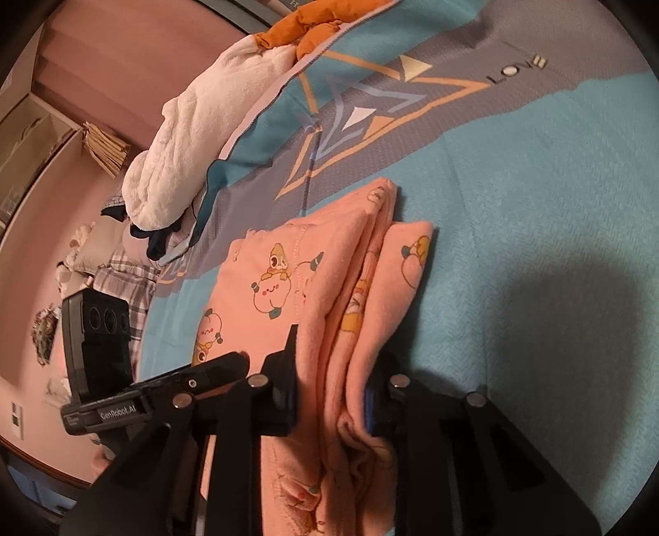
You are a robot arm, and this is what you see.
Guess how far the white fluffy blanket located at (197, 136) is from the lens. 366 mm.
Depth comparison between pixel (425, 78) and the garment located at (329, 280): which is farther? Pixel (425, 78).
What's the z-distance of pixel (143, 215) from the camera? 473 mm.
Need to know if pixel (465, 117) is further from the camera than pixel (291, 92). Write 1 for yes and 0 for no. 0
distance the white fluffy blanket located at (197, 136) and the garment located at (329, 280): 435 mm.
